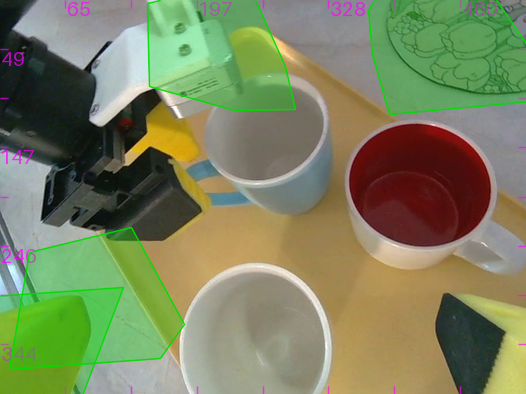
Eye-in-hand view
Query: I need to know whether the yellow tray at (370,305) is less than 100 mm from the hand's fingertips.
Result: No.
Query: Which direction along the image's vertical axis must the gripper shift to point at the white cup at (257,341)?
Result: Down.
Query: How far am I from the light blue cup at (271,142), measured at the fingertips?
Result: About 202 mm.
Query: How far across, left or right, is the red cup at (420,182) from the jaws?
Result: 128 mm to the right.
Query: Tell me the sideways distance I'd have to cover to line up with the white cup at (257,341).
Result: 2 mm to the left.
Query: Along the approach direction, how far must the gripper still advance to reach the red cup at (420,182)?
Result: About 186 mm.
